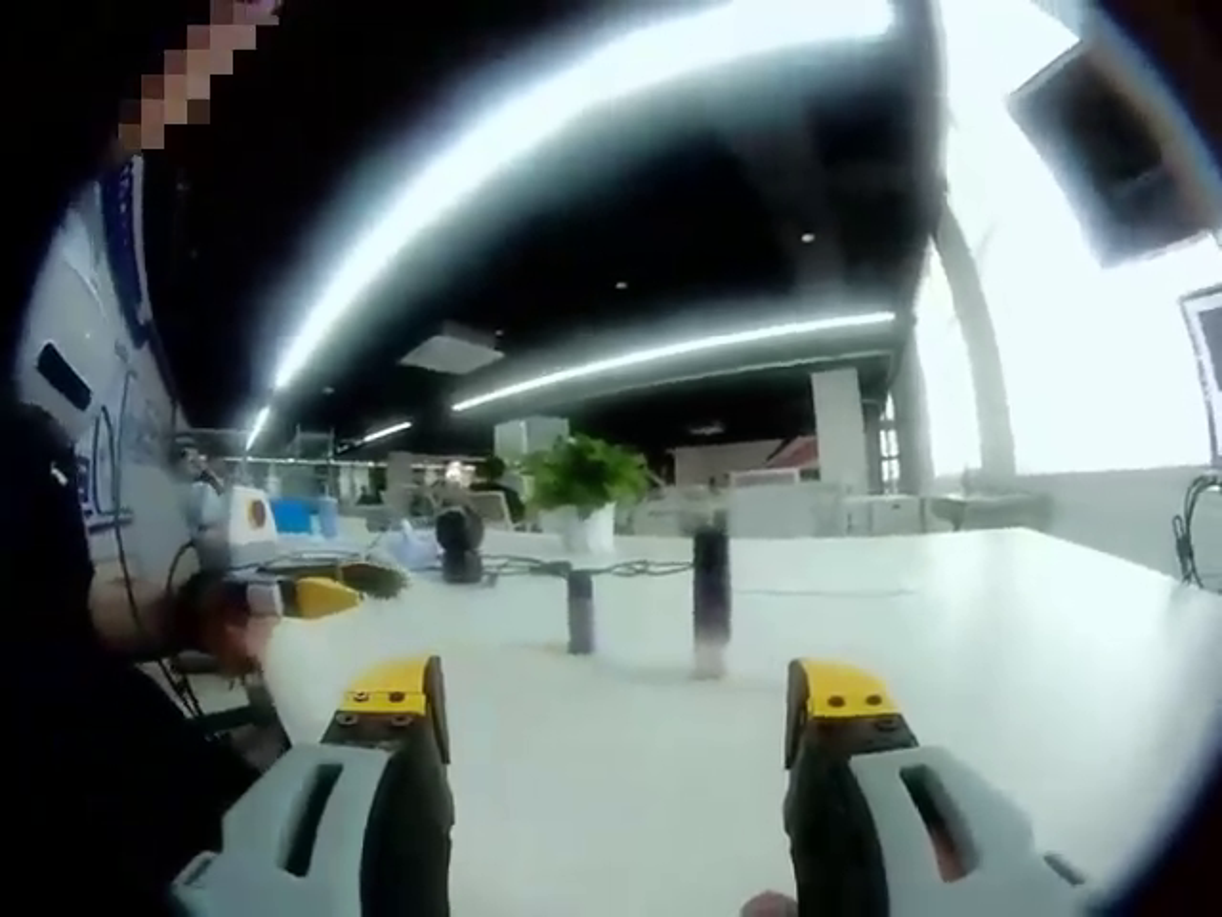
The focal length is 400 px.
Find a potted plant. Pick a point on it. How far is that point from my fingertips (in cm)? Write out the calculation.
Where the fingertips would meet: pixel (663, 635), depth ≈ 12.8 cm
Potted plant: pixel (583, 476), depth ≈ 100.8 cm
Forward = object depth - fingertip depth = 100.8 - 12.8 = 88.0 cm
Right of the fingertips ≈ -12.8 cm
Down from the fingertips ≈ -4.1 cm
Distance = √(forward² + right² + down²) = √(88.0² + (-12.8)² + (-4.1)²) = 89.0 cm
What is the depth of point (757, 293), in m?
3.28
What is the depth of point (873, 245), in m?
2.41
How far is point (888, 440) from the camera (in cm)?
454.5
